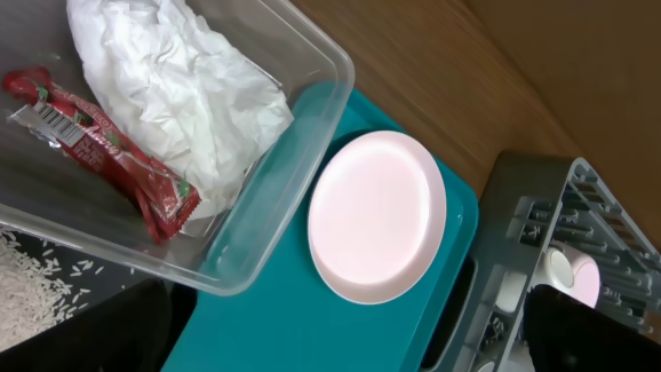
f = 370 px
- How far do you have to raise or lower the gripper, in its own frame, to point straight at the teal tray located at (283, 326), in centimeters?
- The up/down offset of the teal tray located at (283, 326) from the tool axis, in the gripper's frame, is 23.3 centimeters down.
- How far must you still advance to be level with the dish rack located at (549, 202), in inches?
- Estimated 12.4 inches.
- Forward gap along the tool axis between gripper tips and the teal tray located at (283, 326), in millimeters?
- About 191 millimeters, forward only.
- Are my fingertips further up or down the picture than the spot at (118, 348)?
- The fingertips are further up in the picture.
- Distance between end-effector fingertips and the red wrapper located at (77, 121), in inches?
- The red wrapper located at (77, 121) is 8.7 inches away.
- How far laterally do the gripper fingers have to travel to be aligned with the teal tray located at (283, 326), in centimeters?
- For the teal tray located at (283, 326): 6.6 centimeters left.
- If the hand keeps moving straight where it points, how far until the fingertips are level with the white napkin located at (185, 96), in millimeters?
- 199 millimeters forward.
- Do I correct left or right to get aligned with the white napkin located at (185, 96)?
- The answer is left.
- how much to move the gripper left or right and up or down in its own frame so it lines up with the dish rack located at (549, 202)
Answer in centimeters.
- To center the dish rack located at (549, 202) on the tool axis, the gripper moves 24.4 centimeters right and 16.4 centimeters down.
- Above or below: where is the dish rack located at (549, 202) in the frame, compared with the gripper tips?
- The dish rack located at (549, 202) appears above the gripper tips in the frame.
